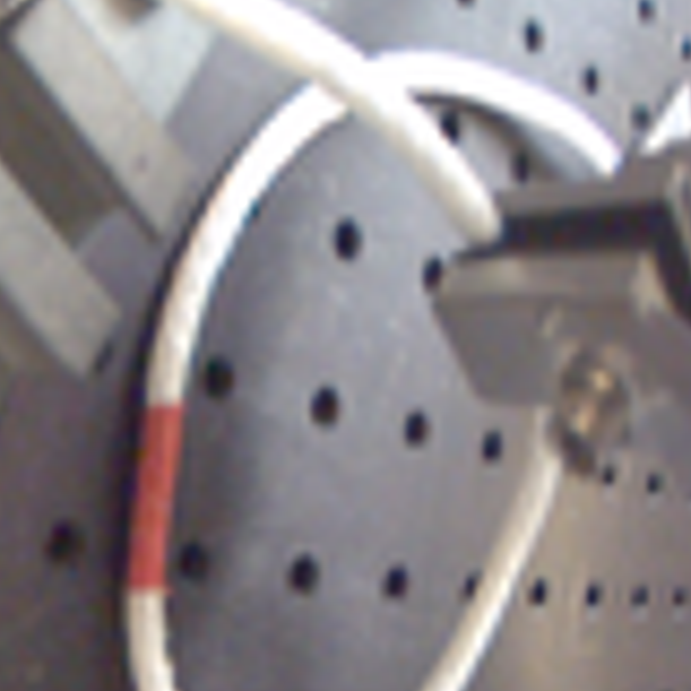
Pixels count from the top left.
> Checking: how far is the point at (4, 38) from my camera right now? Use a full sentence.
The point at (4, 38) lies at roughly 0.103 meters from the camera.
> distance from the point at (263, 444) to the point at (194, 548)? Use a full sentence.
As the crow flies, the point at (263, 444) to the point at (194, 548) is 0.019 meters.
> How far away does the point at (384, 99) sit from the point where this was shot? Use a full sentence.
The depth of the point at (384, 99) is 0.126 meters.
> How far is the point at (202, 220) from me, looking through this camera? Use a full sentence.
The range from the camera to the point at (202, 220) is 0.146 meters.
